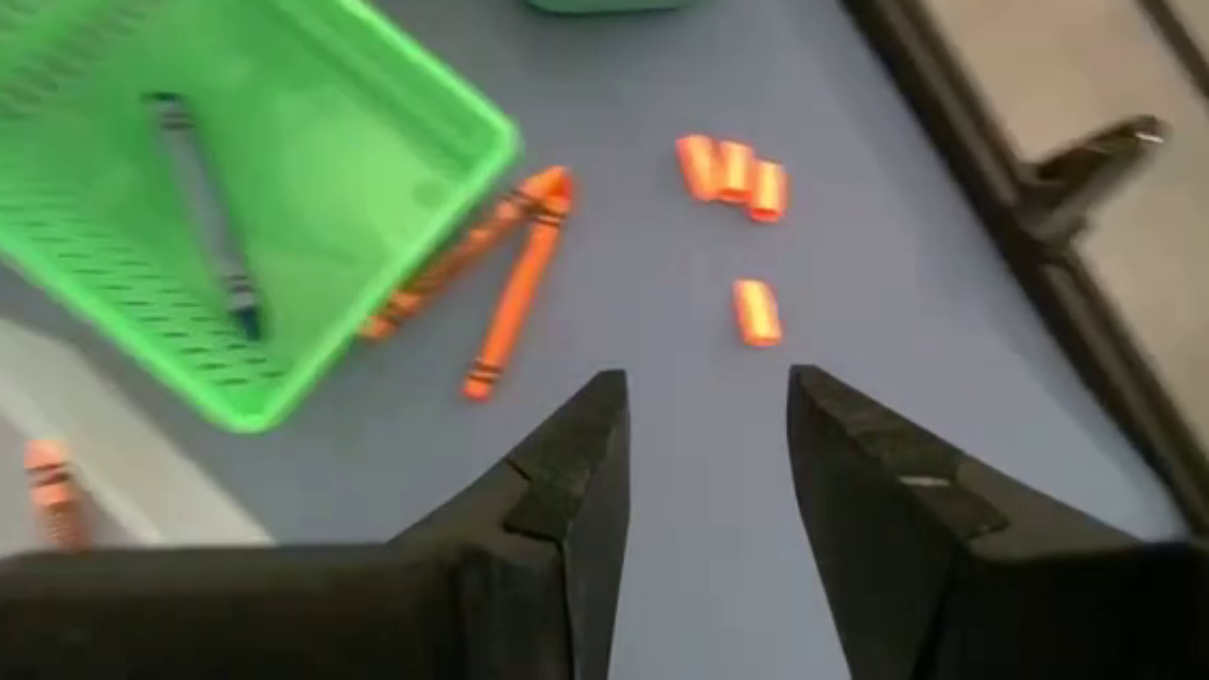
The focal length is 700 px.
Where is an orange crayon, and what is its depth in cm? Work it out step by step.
Pixel: (515, 305)
Edge pixels: (474, 397), (561, 194)
Span in pixels = √((561 - 474)² + (397 - 194)²) = 221 px
Physical span ≈ 7.9 cm
Depth = focal length · physical span / span in pixels = 700 · 7.9 / 221 = 25.0 cm
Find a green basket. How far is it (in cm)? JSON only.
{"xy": [123, 3], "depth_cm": 24.3}
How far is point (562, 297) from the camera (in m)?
0.256
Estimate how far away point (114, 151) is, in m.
0.236
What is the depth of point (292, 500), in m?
0.230
